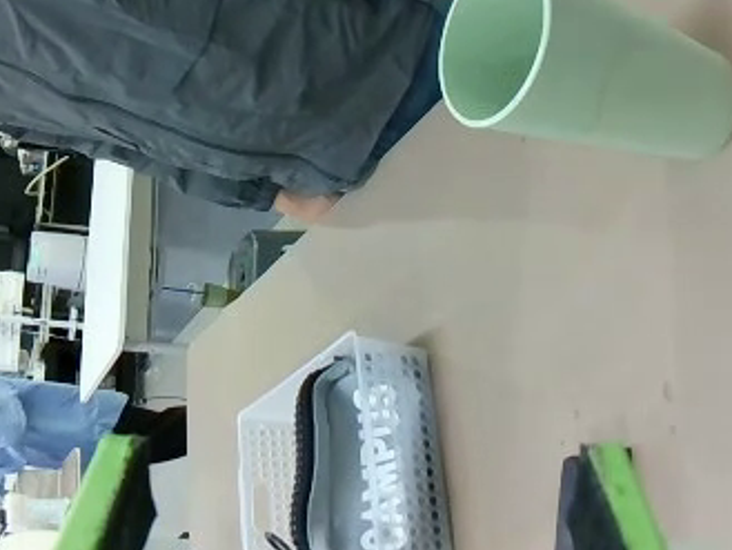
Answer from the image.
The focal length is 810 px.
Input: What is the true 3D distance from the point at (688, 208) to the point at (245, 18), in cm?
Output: 39.8 centimetres
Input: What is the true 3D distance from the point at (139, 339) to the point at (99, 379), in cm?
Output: 28.7 centimetres
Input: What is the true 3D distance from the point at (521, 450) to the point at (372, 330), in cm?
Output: 25.2 centimetres
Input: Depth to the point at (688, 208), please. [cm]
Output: 44.9 centimetres
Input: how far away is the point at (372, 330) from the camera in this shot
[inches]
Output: 30.7 inches
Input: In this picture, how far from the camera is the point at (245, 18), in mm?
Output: 649 millimetres
